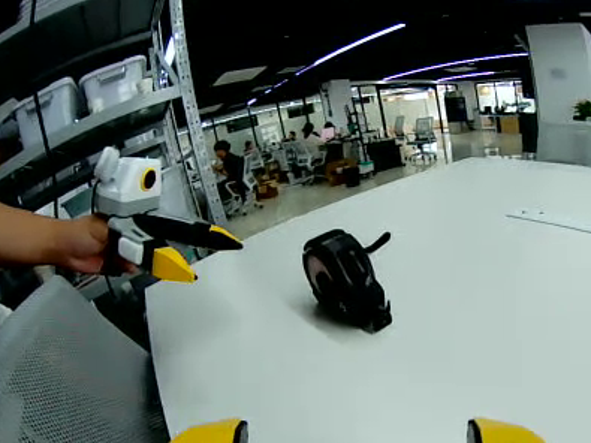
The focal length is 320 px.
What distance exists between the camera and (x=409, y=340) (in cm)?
25.3

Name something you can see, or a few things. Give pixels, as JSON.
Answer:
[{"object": "shelving rack", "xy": [105, 120]}, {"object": "mesh chair", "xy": [26, 398]}]

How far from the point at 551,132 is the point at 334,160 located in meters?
4.21

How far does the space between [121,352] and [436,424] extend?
1.119 ft

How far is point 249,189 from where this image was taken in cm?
465.8

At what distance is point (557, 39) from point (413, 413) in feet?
18.73

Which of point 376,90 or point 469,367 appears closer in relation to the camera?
point 469,367

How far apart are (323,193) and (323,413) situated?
4199 mm

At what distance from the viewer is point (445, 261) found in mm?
372

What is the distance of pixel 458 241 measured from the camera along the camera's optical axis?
0.41 meters

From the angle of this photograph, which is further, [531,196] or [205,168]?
[205,168]

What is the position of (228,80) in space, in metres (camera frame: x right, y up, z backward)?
(-1.273, 2.509, -5.156)

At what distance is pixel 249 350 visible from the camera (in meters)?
0.31

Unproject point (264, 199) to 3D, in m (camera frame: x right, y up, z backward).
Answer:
(-0.500, 0.347, -4.995)

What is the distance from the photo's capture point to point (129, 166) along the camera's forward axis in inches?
12.76

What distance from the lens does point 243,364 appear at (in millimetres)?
290

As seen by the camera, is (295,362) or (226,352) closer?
(295,362)

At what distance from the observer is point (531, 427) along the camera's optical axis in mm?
125
